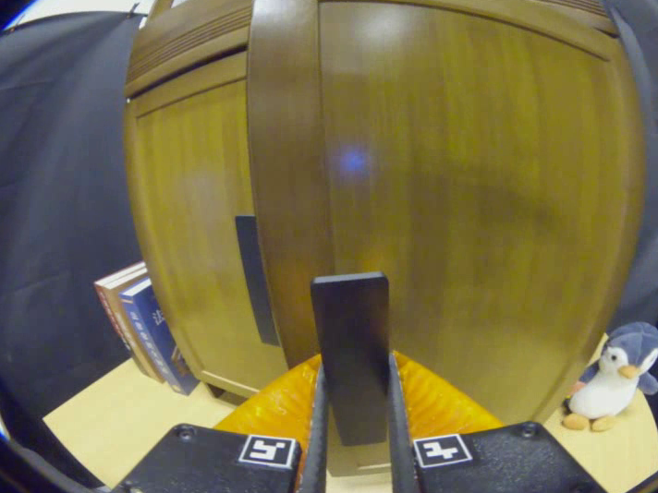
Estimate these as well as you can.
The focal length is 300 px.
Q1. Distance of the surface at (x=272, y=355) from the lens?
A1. About 0.343 m.

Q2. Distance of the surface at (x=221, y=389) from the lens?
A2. About 0.499 m.

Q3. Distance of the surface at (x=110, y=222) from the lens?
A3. About 0.592 m.

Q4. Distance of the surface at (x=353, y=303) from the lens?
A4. About 0.116 m.

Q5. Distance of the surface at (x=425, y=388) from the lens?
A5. About 0.099 m.

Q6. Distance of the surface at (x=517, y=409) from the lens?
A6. About 0.244 m.

